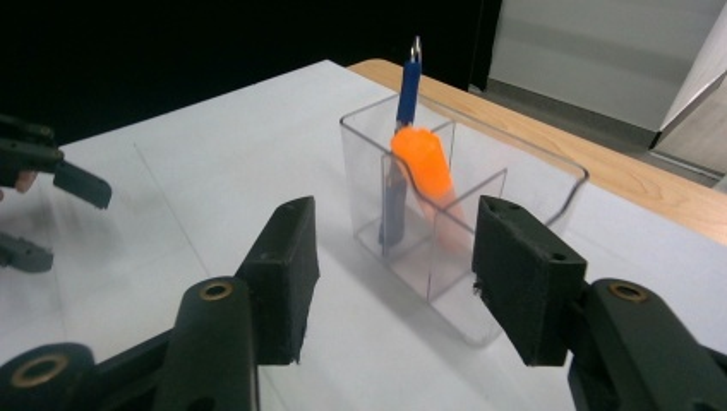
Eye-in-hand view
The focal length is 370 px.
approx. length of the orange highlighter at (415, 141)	6.6 cm
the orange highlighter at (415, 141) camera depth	18.8 cm
